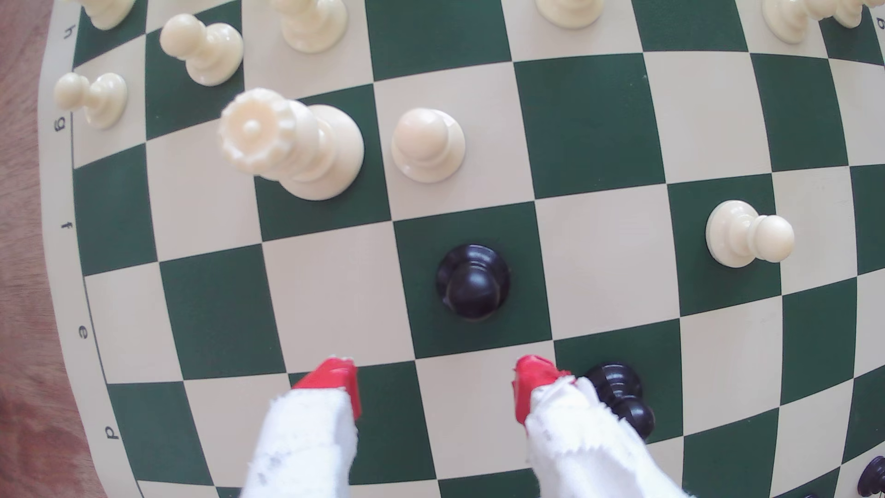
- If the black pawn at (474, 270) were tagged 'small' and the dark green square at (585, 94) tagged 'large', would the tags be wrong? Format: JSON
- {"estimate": "no"}
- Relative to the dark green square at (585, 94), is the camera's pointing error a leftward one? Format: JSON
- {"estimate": "yes"}
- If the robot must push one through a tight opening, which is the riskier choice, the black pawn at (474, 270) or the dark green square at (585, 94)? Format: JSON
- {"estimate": "the dark green square"}
